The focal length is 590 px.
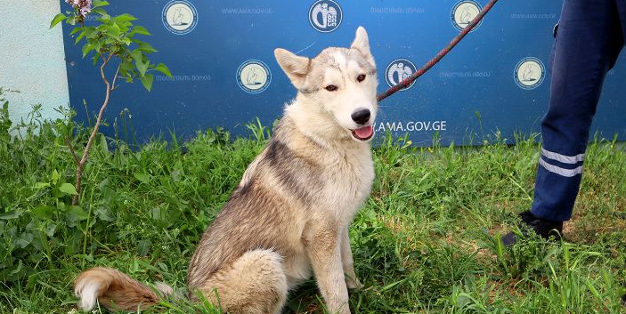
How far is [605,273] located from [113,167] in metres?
3.10

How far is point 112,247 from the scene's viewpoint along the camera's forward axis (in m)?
3.43

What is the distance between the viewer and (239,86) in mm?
4770

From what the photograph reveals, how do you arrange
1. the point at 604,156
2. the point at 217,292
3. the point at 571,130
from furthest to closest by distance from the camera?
the point at 604,156
the point at 571,130
the point at 217,292

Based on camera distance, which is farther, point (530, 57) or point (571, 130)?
point (530, 57)

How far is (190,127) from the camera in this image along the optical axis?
479 cm

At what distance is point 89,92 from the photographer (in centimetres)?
466

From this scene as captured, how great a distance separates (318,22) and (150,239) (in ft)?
7.27

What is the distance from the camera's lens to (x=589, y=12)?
283 centimetres

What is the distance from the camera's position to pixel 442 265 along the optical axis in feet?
9.86

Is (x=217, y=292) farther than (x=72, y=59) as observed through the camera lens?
No

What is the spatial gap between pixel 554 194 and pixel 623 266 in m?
0.50

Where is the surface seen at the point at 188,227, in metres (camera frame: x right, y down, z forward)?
(-0.73, 0.41, 3.45)

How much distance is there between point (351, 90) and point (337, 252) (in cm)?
72

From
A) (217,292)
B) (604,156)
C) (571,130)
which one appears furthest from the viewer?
(604,156)

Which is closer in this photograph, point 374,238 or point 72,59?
point 374,238

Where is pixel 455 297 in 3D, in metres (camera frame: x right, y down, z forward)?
(0.64, 0.63, 2.59)

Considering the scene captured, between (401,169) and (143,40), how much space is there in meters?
2.23

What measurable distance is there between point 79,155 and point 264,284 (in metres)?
2.30

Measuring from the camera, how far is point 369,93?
8.38ft

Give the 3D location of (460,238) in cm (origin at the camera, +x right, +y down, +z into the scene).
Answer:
(90, 50, 354)

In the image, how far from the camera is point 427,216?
3.81m

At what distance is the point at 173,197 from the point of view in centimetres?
357
